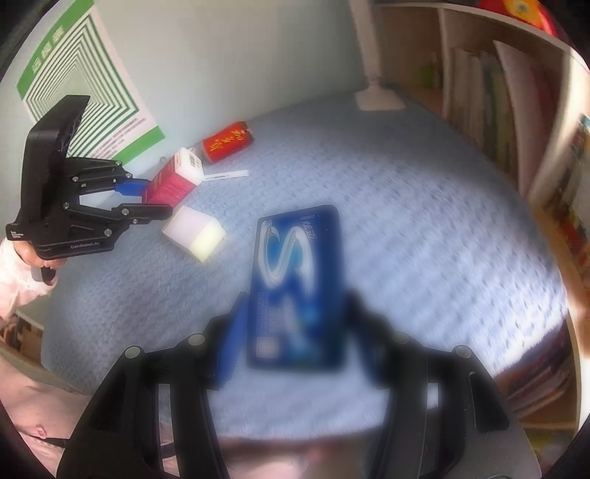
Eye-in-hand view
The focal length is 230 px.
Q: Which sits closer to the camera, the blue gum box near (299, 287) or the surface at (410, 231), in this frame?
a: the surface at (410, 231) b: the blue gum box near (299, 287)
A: b
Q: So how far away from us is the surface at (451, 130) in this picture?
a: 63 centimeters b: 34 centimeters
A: b
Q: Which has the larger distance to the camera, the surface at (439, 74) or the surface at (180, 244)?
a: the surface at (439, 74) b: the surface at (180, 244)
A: a
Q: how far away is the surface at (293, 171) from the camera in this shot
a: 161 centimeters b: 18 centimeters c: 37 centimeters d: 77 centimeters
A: c
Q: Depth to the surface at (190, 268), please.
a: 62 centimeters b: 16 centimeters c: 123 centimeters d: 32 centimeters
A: d
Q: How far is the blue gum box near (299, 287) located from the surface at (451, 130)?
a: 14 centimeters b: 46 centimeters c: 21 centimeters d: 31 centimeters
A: b
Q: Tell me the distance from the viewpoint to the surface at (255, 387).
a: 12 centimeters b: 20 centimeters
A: b
